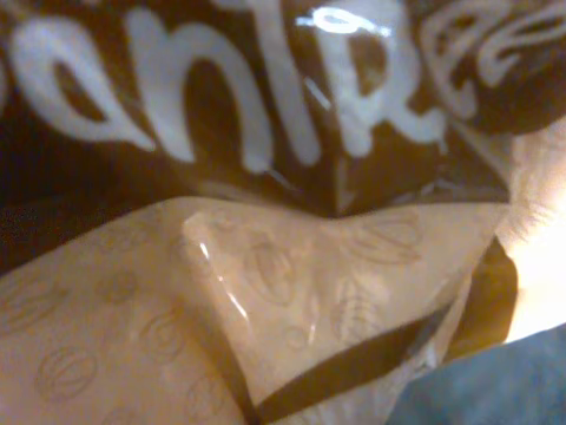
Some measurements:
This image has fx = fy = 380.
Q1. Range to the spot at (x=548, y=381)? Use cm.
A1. 27.3 centimetres.

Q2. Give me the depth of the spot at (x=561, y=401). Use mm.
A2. 265 millimetres.

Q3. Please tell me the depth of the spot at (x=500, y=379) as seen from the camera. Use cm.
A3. 28.8 centimetres.

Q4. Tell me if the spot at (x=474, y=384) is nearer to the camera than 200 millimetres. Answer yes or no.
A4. No.

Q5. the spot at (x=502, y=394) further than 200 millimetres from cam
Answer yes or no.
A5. Yes.

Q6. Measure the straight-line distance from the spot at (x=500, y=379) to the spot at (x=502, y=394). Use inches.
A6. 0.4 inches.

